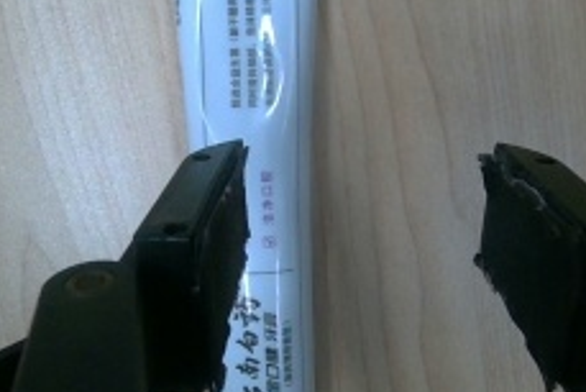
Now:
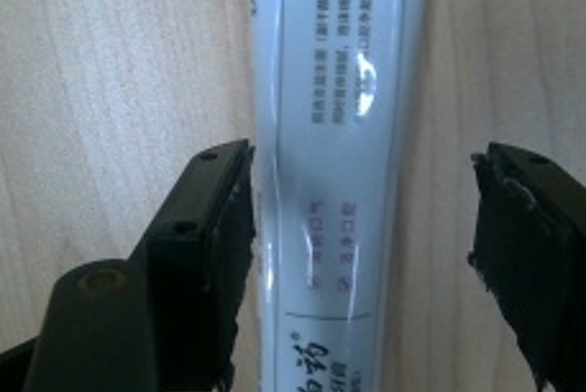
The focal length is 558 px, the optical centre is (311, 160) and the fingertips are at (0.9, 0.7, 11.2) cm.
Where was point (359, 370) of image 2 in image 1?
[289, 319]
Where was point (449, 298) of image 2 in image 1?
[371, 265]
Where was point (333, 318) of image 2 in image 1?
[263, 273]
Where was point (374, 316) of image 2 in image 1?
[298, 272]
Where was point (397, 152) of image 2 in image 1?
[306, 131]
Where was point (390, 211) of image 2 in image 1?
[304, 180]
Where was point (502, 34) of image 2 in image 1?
[388, 32]
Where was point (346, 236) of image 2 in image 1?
[266, 200]
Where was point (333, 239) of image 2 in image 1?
[256, 203]
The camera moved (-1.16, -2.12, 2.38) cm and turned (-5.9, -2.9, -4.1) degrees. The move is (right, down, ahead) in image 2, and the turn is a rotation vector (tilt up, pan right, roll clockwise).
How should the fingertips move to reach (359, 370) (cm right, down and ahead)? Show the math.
In image 1: (289, 319)
Lens distortion: small
With the camera's turn undone = (289, 319) rotated by (5.9, 2.9, 4.1) degrees = (308, 257)
Parallax in y = 257 − 370 = -113 px
Pixels from centre = 257 − 160 = 97 px
Depth = (focal length × move down − pixels from centre × move ahead) / parallax = (558 × (-2.12) − 97 × 2.38) / (-113) = (-1182.96 − 230.86) / (-113) = -1413.82 / (-113) = 12.5 cm
Right of the camera = (x − centre x) × depth / focal length = (359 − 311) × 12.5 / 558 = 1.1 cm
Down from the camera = (y − centre y) × depth / focal length = (370 − 160) × 12.5 / 558 = 4.7 cm
Offset = (right, down, depth) − fingertips = (1.1, 4.7, 12.5) − (0.9, 0.7, 11.2) = (0.2, 4.0, 1.3) cm
Between the fingers? no
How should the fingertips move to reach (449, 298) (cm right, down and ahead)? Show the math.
In image 1: (371, 265)
Lens distortion: small
With the camera's turn undone = (371, 265) rotated by (5.9, 2.9, 4.1) degrees = (393, 212)
Parallax in y = 212 − 298 = -86 px
Pixels from centre = 212 − 160 = 52 px
Depth = (focal length × move down − pixels from centre × move ahead) / parallax = (558 × (-2.12) − 52 × 2.38) / (-86) = (-1182.96 − 123.76) / (-86) = -1306.72 / (-86) = 15.2 cm
Right of the camera = (x − centre x) × depth / focal length = (449 − 311) × 15.2 / 558 = 3.8 cm
Down from the camera = (y − centre y) × depth / focal length = (298 − 160) × 15.2 / 558 = 3.8 cm
Offset = (right, down, depth) − fingertips = (3.8, 3.8, 15.2) − (0.9, 0.7, 11.2) = (2.9, 3.1, 4.0) cm
Between the fingers? no
